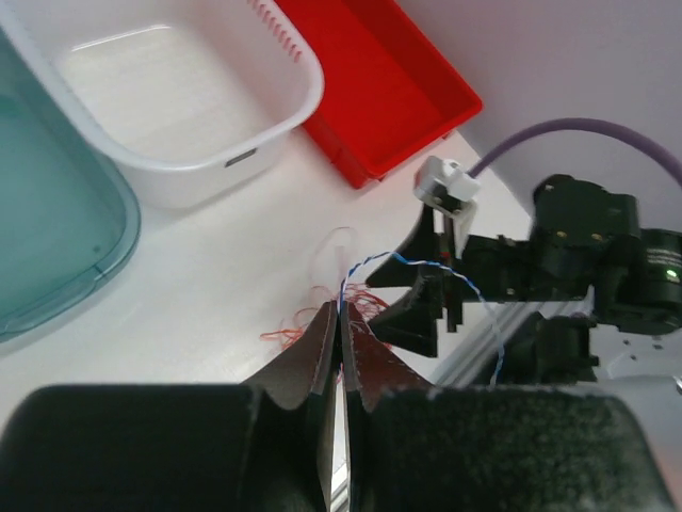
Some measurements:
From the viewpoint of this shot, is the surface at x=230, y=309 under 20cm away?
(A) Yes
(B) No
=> (B)
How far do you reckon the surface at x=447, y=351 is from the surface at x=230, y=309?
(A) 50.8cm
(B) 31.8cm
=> (B)
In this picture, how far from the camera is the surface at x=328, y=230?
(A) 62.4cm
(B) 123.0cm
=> (A)
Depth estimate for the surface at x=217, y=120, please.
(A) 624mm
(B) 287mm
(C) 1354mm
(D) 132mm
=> (A)
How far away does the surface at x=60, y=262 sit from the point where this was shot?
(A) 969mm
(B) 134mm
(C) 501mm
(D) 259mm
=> (C)
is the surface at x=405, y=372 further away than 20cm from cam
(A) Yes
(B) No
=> (B)
